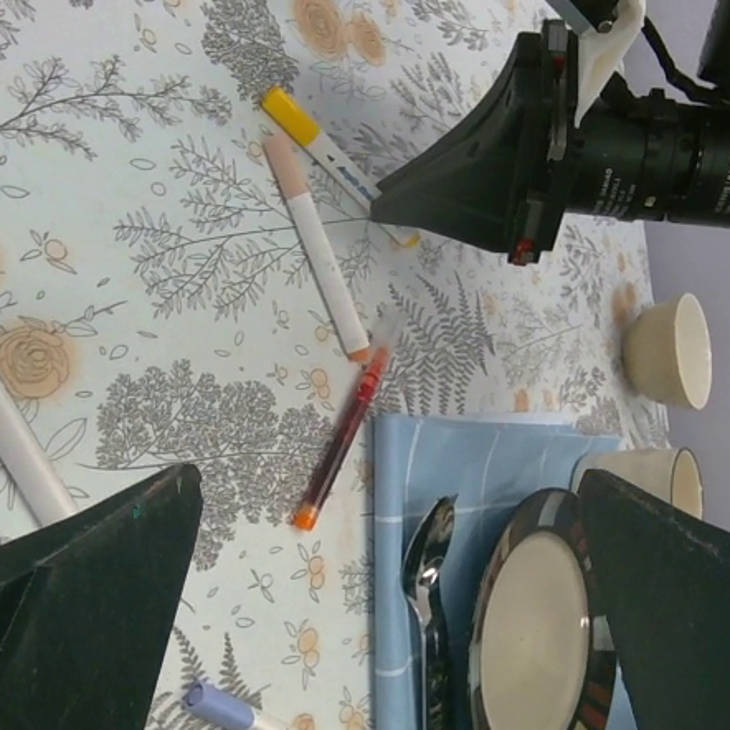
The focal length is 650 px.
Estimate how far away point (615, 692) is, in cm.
54.8
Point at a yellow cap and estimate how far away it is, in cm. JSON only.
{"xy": [278, 103], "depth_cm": 32.3}
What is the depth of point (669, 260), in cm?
77.6
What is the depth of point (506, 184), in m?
0.326
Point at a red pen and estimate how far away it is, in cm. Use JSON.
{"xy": [387, 334], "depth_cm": 37.8}
